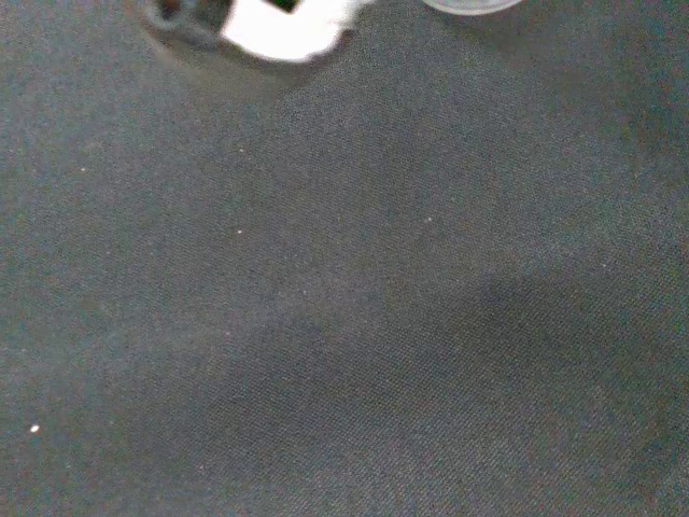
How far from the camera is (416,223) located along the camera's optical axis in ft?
0.585

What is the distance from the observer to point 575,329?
16.6 cm

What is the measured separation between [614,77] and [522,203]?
4.5 centimetres

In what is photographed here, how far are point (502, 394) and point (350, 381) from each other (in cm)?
3.8

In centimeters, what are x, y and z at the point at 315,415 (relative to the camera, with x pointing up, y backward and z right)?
(-4.0, -16.7, -0.8)

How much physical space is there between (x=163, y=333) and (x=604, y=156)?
0.419 ft

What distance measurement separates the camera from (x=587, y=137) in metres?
0.180

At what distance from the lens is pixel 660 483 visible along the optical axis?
0.154 metres

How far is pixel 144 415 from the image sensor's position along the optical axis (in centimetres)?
17.2

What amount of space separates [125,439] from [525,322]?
107 millimetres

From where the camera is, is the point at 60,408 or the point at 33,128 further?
the point at 33,128

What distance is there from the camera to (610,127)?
17.9cm

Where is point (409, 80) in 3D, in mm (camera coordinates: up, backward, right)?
(52, -191, 18)

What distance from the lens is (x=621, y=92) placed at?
0.182 m

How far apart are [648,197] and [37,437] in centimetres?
17.2

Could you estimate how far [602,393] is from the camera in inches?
6.33

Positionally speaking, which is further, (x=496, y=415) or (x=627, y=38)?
(x=627, y=38)

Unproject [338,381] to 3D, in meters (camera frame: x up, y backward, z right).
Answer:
(-0.032, -0.169, -0.002)

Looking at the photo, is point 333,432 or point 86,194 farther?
point 86,194

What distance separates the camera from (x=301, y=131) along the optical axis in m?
0.190

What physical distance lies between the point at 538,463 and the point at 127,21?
176 millimetres
